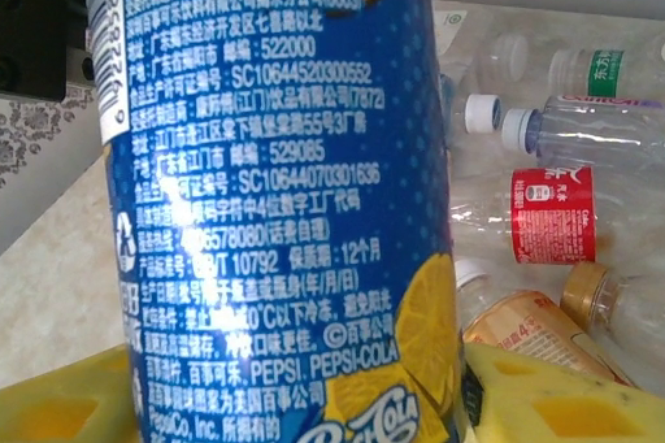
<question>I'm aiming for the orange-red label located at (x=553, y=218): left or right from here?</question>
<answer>Right</answer>
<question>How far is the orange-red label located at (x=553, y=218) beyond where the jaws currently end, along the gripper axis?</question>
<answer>187 mm</answer>
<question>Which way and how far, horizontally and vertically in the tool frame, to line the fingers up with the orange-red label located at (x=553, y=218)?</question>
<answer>Right by 140 mm, down by 81 mm</answer>
